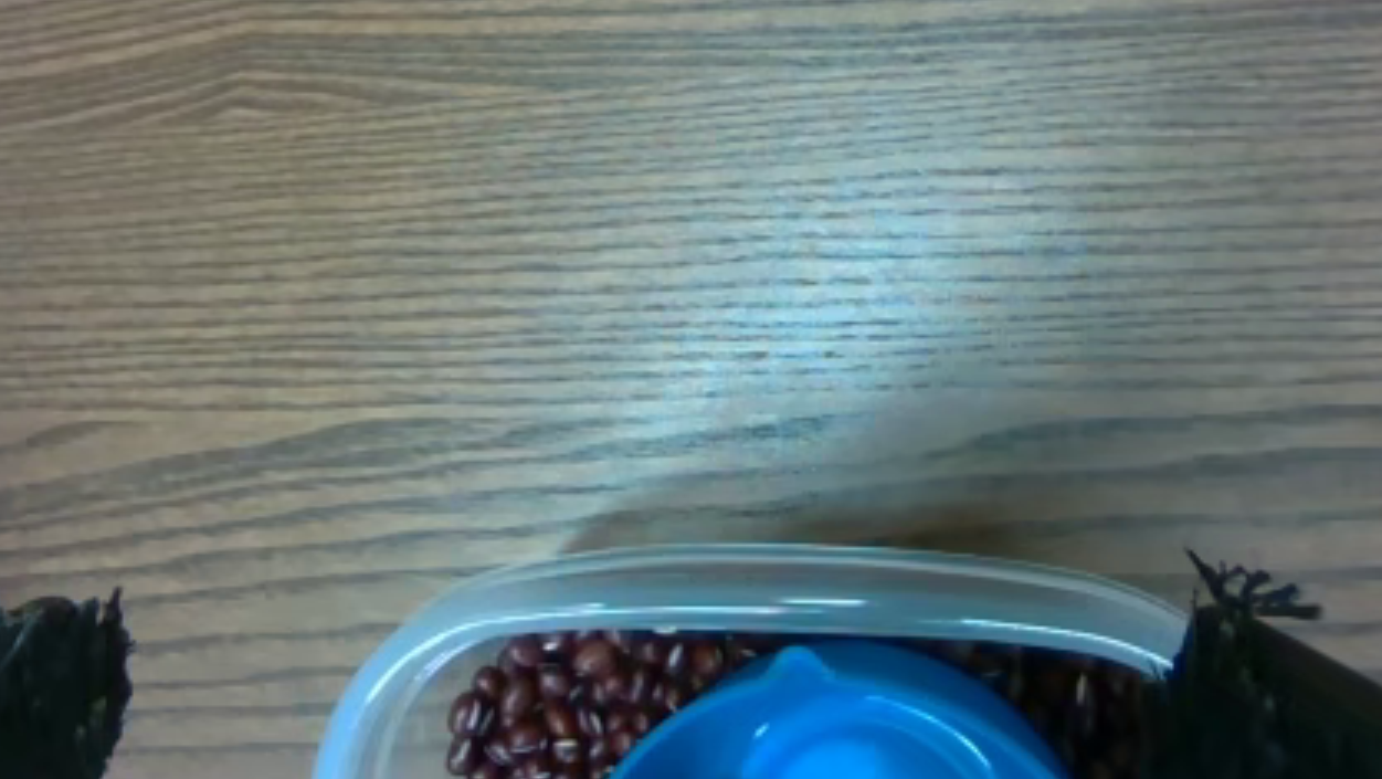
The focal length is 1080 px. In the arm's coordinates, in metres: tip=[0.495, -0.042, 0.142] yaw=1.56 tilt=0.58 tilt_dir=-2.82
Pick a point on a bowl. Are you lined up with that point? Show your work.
Bowl: pixel (747, 588)
Going straight down, the gripper lands at: (756, 543)
Offset right in the picture ≈ 0.000 m
Offset up in the picture ≈ -0.006 m
Picture right, in the arm's axes = (cos(yaw), sin(yaw)) = (cos(1.56), sin(1.56)) = (0.011, 1.000)
Picture up, in the arm's axes = (-sin(yaw), cos(yaw)) = (-1.000, 0.011)
Move = offset right × picture right + offset up × picture up = 0.000 × (0.011, 1.000) + (-0.006) × (-1.000, 0.011) = (0.006, 0.000) m
Goal = tip + move = (0.495, -0.042) + (0.006, 0.000) = (0.501, -0.042) m
Distance to move = √(0.006² + 0.000²) = 0.006 m
Lined up (within 0.02 m)? 0.006 < 0.02, so yes
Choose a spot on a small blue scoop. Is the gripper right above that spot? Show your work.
Small blue scoop: pixel (896, 770)
Going straight down, the gripper lands at: (756, 543)
Offset right in the picture ≈ 0.021 m
Offset up in the picture ≈ -0.035 m
Picture right, in the arm's axes = (cos(yaw), sin(yaw)) = (cos(1.56), sin(1.56)) = (0.011, 1.000)
Picture up, in the arm's axes = (-sin(yaw), cos(yaw)) = (-1.000, 0.011)
Move = offset right × picture right + offset up × picture up = 0.021 × (0.011, 1.000) + (-0.035) × (-1.000, 0.011) = (0.035, 0.021) m
Goal = tip + move = (0.495, -0.042) + (0.035, 0.021) = (0.530, -0.021) m
Distance to move = √(0.035² + 0.021²) = 0.041 m
Lined up (within 0.02 m)? 0.041 ≥ 0.02, so no
